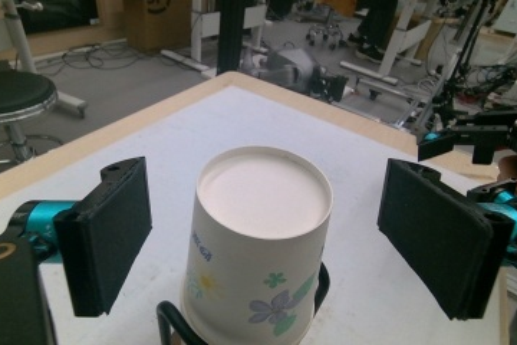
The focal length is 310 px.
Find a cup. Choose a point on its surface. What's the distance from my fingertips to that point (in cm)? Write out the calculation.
Where the fingertips would meet: pixel (263, 193), depth ~ 11.4 cm
Cup: pixel (263, 197), depth ~ 13.1 cm
Ahead = object depth - fingertip depth = 13.1 - 11.4 = 1.7 cm
Right of the fingertips ~ 0.1 cm
Down from the fingertips ~ 0.3 cm
Distance = sqrt(ahead**2 + right**2 + down**2) = sqrt(1.7**2 + 0.1**2 + 0.3**2) = 1.7 cm
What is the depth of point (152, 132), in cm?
49.5
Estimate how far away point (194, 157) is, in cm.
45.5
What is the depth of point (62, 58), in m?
2.221
